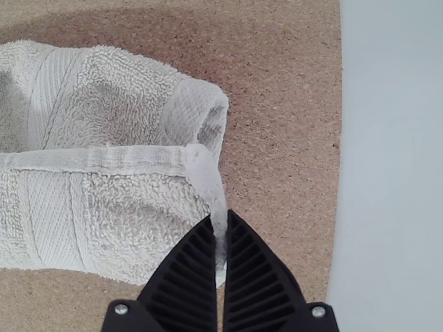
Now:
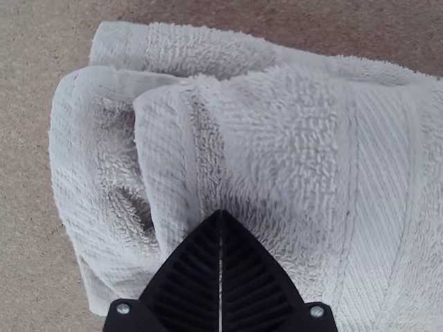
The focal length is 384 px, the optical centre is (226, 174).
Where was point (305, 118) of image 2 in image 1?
out of view
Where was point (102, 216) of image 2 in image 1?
out of view
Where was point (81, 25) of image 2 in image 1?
out of view
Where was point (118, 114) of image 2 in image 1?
out of view
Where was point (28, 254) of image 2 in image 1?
out of view
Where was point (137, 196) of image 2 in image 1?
out of view
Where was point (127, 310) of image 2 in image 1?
on the gripper
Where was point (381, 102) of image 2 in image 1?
out of view
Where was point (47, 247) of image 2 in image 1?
out of view
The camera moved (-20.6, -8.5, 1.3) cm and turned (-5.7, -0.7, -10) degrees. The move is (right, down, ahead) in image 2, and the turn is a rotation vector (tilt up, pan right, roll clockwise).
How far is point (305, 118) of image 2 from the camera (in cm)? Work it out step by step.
Same point in image 1: out of view, so can't triangulate
Depth: about 13.3 cm
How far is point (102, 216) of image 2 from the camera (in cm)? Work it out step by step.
Same point in image 1: out of view, so can't triangulate
Depth: about 13.7 cm
